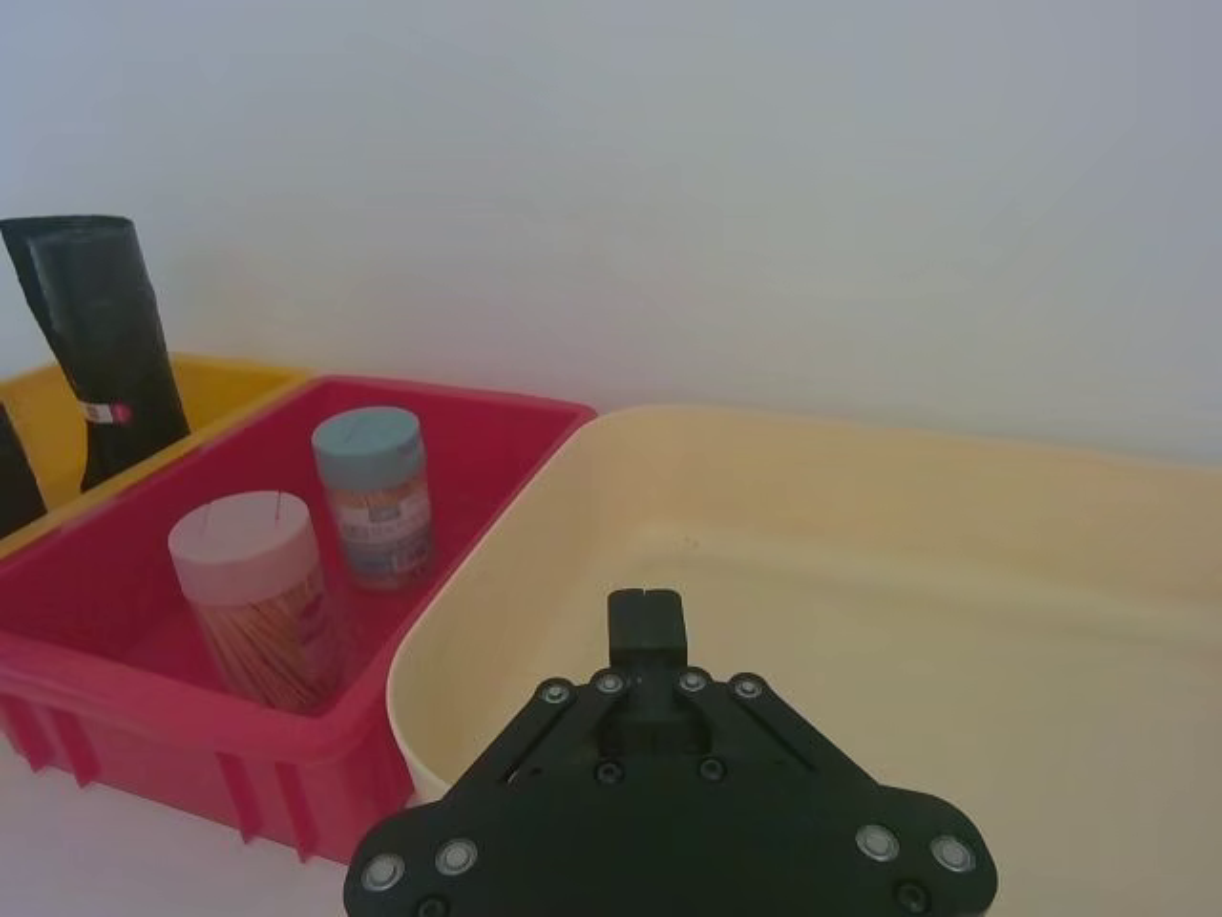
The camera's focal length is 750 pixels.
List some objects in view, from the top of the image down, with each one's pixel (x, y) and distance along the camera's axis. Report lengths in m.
- black plastic bag: [84, 281], 0.356 m
- yellow plastic bin: [216, 394], 0.463 m
- blue lid toothpick container: [369, 461], 0.333 m
- black plastic bag: [21, 503], 0.329 m
- pink lid toothpick container: [247, 564], 0.262 m
- beige plastic bin: [1028, 639], 0.343 m
- red plastic bin: [107, 677], 0.229 m

